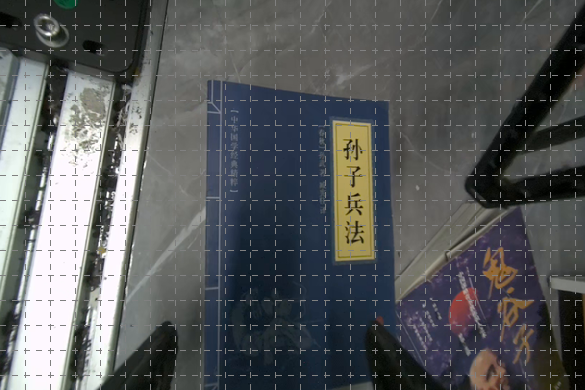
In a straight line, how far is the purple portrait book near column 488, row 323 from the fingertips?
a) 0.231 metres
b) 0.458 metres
a
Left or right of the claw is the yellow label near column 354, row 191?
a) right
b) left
a
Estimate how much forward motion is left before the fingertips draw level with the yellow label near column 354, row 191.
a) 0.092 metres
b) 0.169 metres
a
